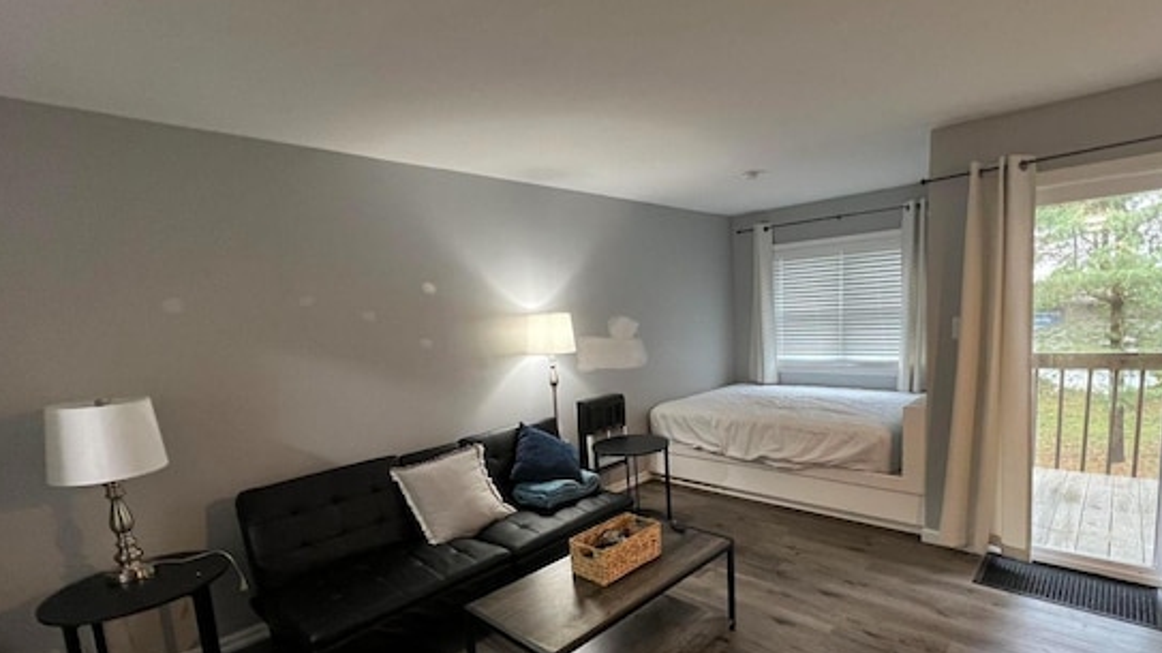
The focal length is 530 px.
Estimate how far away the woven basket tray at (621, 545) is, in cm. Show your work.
Opposite edges: (571, 571), (662, 525)
True size ≈ 41.6 cm
Apparent size = √((662 - 571)² + (571 - 525)²) = 102 px
Depth = focal length · true size / apparent size = 530 · 41.6 / 102 = 216.2 cm
